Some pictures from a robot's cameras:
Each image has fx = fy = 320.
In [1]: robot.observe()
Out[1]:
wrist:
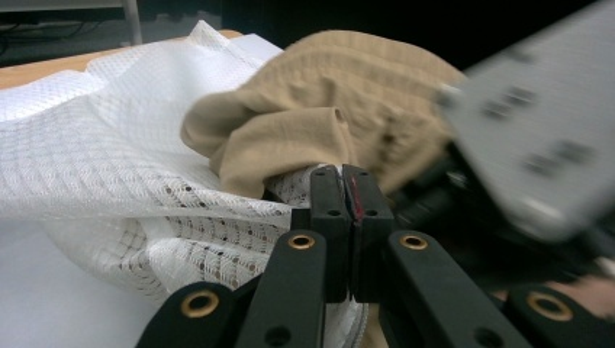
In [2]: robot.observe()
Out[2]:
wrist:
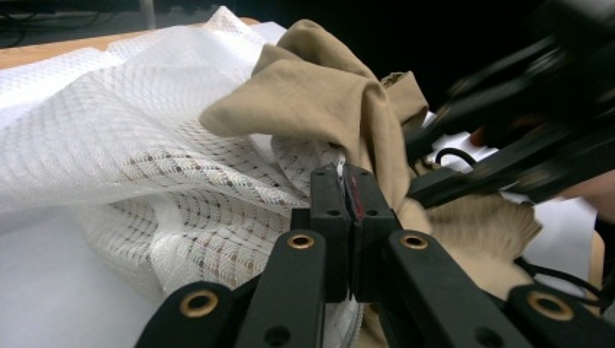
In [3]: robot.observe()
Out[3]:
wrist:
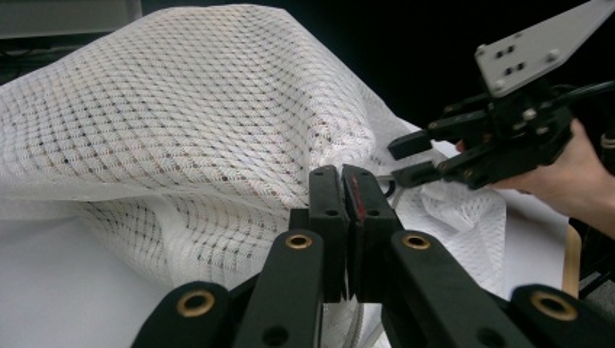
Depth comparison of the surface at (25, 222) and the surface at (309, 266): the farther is the surface at (25, 222).
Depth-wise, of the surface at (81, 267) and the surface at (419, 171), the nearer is the surface at (81, 267).
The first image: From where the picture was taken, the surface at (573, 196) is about 91 mm away.
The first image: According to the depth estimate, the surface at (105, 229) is 164 mm from the camera.
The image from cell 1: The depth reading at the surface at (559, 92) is 98 mm.
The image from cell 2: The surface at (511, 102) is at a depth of 179 mm.
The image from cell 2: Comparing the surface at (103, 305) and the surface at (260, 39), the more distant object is the surface at (260, 39).
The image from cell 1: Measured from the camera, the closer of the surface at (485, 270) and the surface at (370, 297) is the surface at (370, 297).
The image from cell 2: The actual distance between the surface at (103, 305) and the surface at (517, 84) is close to 261 mm.
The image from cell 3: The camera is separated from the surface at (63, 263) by 204 mm.
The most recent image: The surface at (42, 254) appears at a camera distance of 206 mm.
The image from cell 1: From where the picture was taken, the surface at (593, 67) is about 95 mm away.
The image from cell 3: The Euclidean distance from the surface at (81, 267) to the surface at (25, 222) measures 59 mm.
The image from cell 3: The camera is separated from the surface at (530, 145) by 236 mm.
